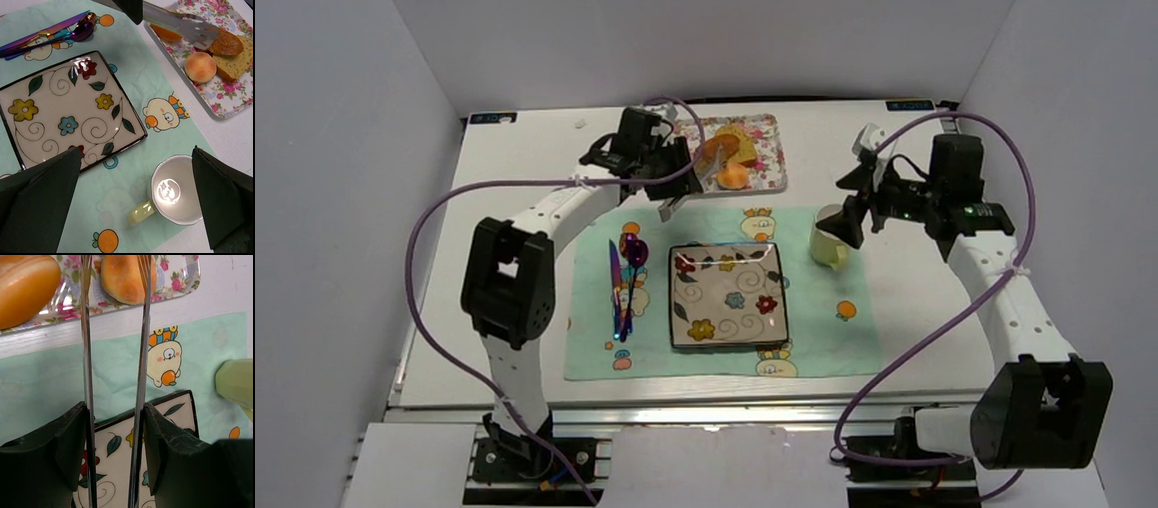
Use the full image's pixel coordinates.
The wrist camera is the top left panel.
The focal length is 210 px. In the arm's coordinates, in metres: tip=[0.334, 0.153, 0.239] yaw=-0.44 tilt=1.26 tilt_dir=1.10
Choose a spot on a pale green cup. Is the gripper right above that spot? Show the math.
Pale green cup: pixel (174, 192)
Going straight down, the gripper lands at: (128, 185)
Offset right in the image ≈ 0.076 m
Offset up in the image ≈ -0.012 m
Image right, in the arm's axes = (cos(yaw), sin(yaw)) = (cos(-0.44), sin(-0.44)) = (0.905, -0.426)
Image up, in the arm's axes = (-sin(yaw), cos(yaw)) = (0.426, 0.905)
Move = offset right * image right + offset up * image up = 0.076 * (0.905, -0.426) + (-0.012) * (0.426, 0.905) = (0.064, -0.043) m
New position = tip + move = (0.334, 0.153) + (0.064, -0.043) = (0.398, 0.110) m
Distance to move = sqrt(0.064^2 + (-0.043)^2) = 0.077 m
Lined up (within 0.02 m)? 0.077 >= 0.02, so no
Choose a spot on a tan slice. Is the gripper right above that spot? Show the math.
Tan slice: pixel (242, 59)
Going straight down, the gripper lands at: (128, 185)
Offset right in the image ≈ 0.227 m
Offset up in the image ≈ 0.254 m
Image right, in the arm's axes = (cos(yaw), sin(yaw)) = (cos(-0.44), sin(-0.44)) = (0.905, -0.426)
Image up, in the arm's axes = (-sin(yaw), cos(yaw)) = (0.426, 0.905)
Move = offset right * image right + offset up * image up = 0.227 * (0.905, -0.426) + 0.254 * (0.426, 0.905) = (0.314, 0.133) m
New position = tip + move = (0.334, 0.153) + (0.314, 0.133) = (0.648, 0.286) m
Distance to move = sqrt(0.314^2 + 0.133^2) = 0.341 m
Lined up (within 0.02 m)? 0.341 >= 0.02, so no
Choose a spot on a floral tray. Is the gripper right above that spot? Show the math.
Floral tray: pixel (252, 91)
Going straight down, the gripper lands at: (128, 185)
Offset right in the image ≈ 0.254 m
Offset up in the image ≈ 0.197 m
Image right, in the arm's axes = (cos(yaw), sin(yaw)) = (cos(-0.44), sin(-0.44)) = (0.905, -0.426)
Image up, in the arm's axes = (-sin(yaw), cos(yaw)) = (0.426, 0.905)
Move = offset right * image right + offset up * image up = 0.254 * (0.905, -0.426) + 0.197 * (0.426, 0.905) = (0.314, 0.070) m
New position = tip + move = (0.334, 0.153) + (0.314, 0.070) = (0.648, 0.223) m
Distance to move = sqrt(0.314^2 + 0.070^2) = 0.322 m
Lined up (within 0.02 m)? 0.322 >= 0.02, so no
